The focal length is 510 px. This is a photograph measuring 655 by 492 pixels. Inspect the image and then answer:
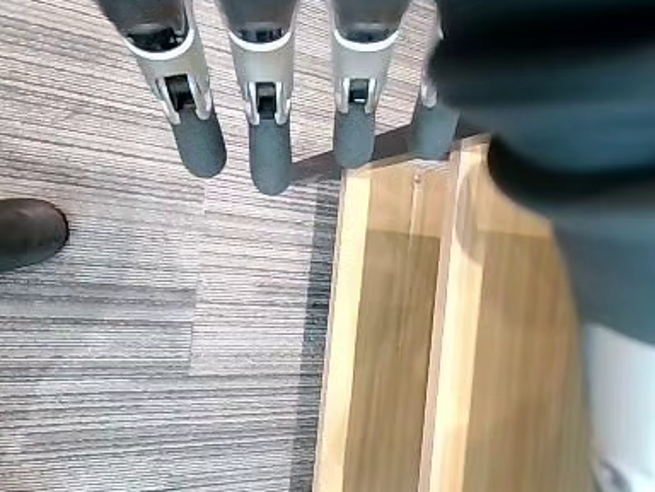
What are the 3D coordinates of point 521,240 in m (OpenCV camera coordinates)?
(0.133, -0.004, 0.368)

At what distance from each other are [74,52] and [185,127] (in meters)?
0.419

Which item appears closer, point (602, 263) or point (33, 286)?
point (602, 263)

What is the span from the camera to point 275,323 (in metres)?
0.598

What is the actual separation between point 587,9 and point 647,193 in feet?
0.063

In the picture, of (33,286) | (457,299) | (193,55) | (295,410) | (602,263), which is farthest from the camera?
(295,410)

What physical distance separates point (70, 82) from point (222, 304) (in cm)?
27.0

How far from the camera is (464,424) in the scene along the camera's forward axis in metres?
0.367

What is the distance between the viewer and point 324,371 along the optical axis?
0.531m

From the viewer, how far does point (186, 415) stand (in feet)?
1.806

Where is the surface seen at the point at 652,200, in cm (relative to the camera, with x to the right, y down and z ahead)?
(3.0, -0.4, 5.1)

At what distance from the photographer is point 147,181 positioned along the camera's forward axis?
52.2 centimetres

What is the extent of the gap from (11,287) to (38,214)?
0.250 ft

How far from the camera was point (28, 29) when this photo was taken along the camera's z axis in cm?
46.8

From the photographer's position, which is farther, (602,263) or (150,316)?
(150,316)

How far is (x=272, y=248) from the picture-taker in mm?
592

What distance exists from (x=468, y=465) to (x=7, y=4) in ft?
1.807

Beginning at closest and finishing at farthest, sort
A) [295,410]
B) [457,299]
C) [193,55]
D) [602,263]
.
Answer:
[602,263], [193,55], [457,299], [295,410]

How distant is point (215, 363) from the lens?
564 mm

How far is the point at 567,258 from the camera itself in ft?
0.212

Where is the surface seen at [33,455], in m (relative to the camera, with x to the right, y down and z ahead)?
(-0.287, 0.204, 0.478)

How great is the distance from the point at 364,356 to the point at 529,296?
0.680ft

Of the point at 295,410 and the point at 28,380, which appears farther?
the point at 295,410
